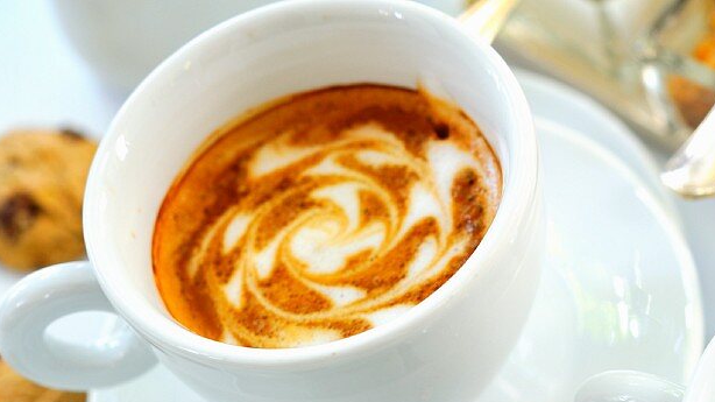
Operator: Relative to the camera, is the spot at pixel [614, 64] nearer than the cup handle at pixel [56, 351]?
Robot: no
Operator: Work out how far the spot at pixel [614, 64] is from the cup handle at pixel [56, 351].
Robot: 17.4 cm
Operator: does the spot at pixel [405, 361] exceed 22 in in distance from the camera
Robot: no
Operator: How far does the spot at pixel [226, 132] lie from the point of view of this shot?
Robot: 47.3 cm
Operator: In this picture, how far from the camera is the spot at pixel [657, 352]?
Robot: 46.1 cm
